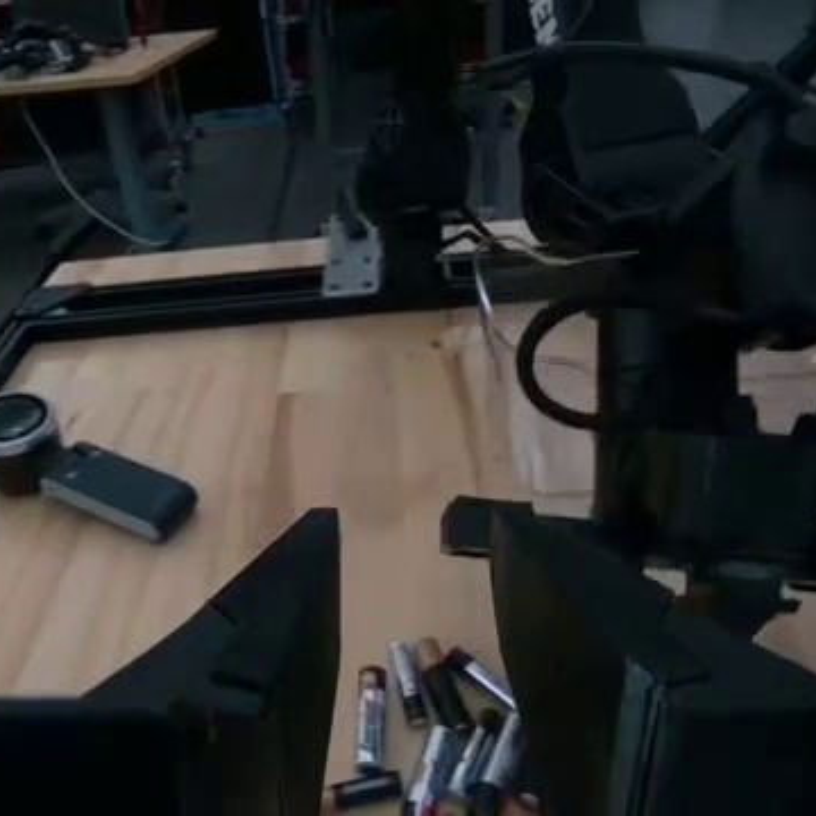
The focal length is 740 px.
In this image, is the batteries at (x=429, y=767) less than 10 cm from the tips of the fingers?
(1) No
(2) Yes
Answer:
1
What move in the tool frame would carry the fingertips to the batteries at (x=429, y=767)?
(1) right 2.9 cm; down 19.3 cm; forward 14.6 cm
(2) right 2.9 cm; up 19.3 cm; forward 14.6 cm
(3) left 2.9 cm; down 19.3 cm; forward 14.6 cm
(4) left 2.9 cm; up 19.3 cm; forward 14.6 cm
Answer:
1
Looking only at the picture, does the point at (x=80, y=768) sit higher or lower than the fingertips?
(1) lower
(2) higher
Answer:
1
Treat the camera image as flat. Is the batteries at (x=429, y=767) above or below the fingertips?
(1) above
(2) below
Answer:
2
